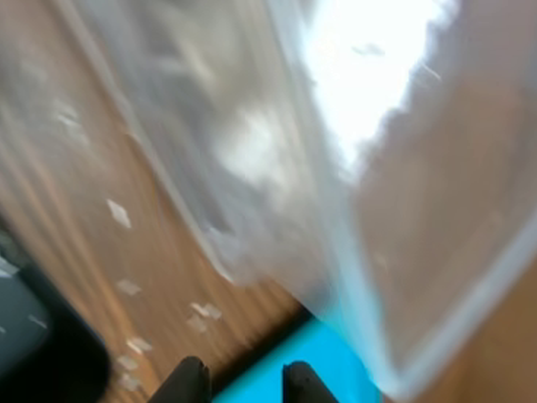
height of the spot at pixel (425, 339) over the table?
0.101 metres
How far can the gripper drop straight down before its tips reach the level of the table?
0.109 metres
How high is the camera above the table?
0.159 metres
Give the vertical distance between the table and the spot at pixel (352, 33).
0.028 metres
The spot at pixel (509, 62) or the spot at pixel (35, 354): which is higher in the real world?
the spot at pixel (509, 62)
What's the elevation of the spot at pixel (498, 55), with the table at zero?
0.047 metres
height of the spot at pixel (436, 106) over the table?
0.022 metres
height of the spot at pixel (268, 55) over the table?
0.049 metres
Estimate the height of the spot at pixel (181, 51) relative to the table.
0.021 metres
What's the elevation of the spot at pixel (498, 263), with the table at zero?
0.105 metres
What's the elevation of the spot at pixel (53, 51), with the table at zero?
0.000 metres
